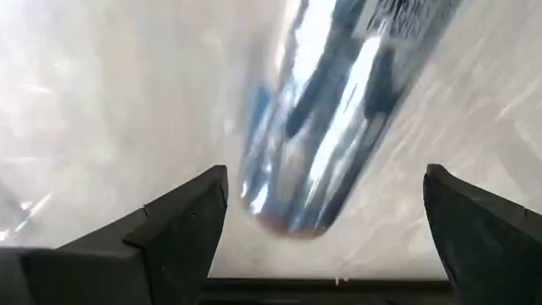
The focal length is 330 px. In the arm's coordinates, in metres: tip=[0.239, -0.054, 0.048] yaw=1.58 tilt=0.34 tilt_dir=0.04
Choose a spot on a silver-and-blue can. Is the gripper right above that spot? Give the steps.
Silver-and-blue can: pixel (336, 93)
Going straight down, the gripper lands at: (316, 83)
Error right in the picture ≈ 0.010 m
Error up in the picture ≈ -0.006 m
Picture right, in the arm's axes = (cos(yaw), sin(yaw)) = (cos(1.58), sin(1.58)) = (-0.009, 1.000)
Picture up, in the arm's axes = (-sin(yaw), cos(yaw)) = (-1.000, -0.009)
Move = error right · picture right + error up · picture up = 0.010 · (-0.009, 1.000) + (-0.006) · (-1.000, -0.009) = (0.006, 0.010) m
Target = tip + move = (0.239, -0.054) + (0.006, 0.010) = (0.245, -0.044) m
Distance to move = √(0.006² + 0.010²) = 0.012 m
Lined up (within 0.02 m)? 0.012 < 0.02, so yes
